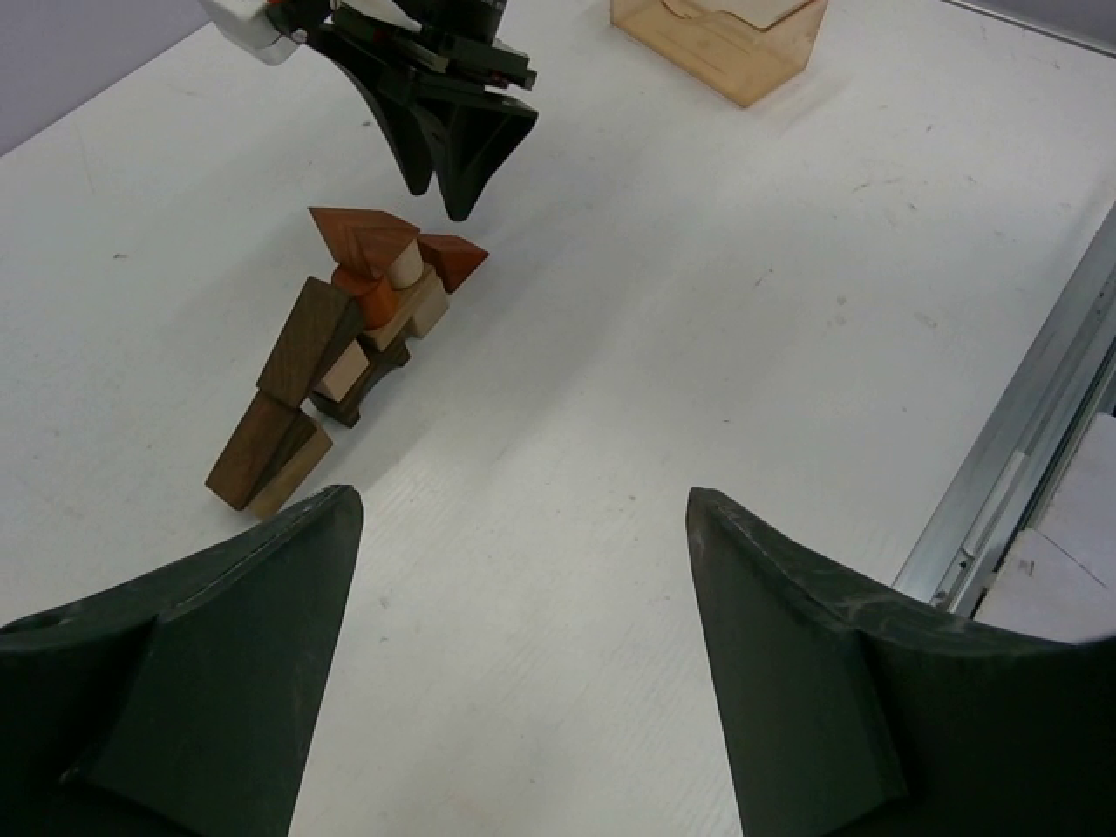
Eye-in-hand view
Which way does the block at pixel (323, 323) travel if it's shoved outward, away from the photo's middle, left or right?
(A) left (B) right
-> (A) left
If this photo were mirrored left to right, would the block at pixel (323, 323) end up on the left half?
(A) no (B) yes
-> (A) no
